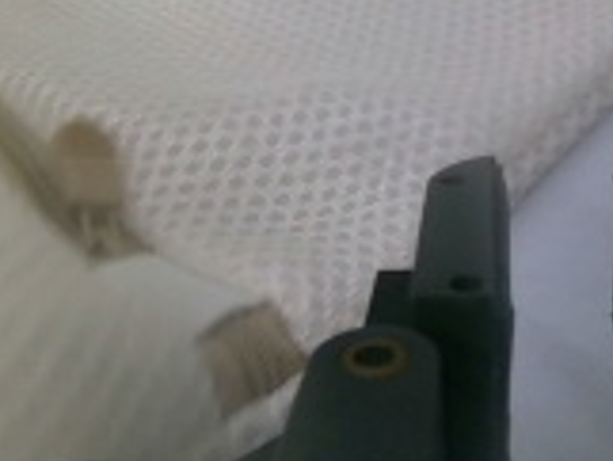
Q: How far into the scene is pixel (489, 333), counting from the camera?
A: 7.3 cm
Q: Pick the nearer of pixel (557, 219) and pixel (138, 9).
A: Pixel (557, 219)
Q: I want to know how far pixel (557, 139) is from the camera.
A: 15.3 cm
